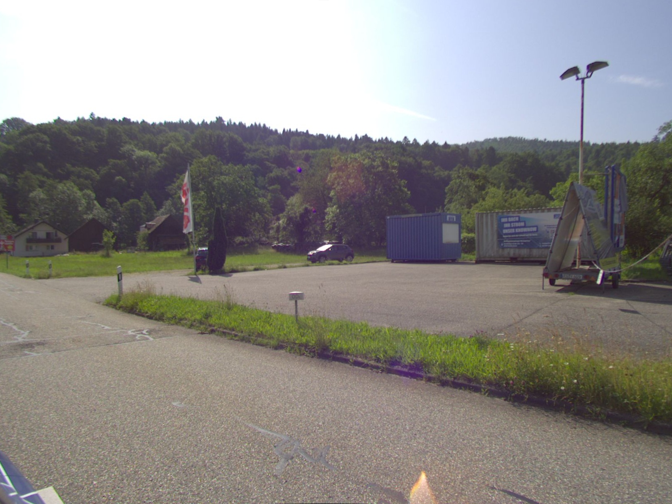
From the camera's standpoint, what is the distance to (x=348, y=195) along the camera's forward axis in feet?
169

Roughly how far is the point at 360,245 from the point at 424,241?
2458 centimetres

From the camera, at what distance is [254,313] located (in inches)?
354

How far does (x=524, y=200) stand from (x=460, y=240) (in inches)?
642

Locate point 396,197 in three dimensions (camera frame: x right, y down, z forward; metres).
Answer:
(7.12, -6.22, 49.33)

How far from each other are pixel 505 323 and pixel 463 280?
24.8 ft

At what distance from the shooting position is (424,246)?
25571 mm

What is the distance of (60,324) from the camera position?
979 cm

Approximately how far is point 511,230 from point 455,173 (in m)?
46.8

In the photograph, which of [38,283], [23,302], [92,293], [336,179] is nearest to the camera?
[23,302]

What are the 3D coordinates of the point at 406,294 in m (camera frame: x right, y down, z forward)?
(2.01, 1.17, 12.07)

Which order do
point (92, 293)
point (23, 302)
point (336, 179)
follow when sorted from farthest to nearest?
point (336, 179), point (92, 293), point (23, 302)

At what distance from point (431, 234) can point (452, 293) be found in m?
13.8

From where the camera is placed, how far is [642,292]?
11.2m

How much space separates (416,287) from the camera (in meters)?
13.7

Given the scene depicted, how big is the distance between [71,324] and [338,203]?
43813 millimetres

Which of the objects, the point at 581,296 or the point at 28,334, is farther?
the point at 581,296

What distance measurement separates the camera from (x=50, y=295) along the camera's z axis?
54.8 ft

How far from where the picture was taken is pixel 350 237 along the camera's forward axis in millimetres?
50293

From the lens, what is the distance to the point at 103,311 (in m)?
12.2

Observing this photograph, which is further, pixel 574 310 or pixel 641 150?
pixel 641 150

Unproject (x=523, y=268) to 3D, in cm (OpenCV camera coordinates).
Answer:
(869, 74, 1959)

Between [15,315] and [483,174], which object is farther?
[483,174]
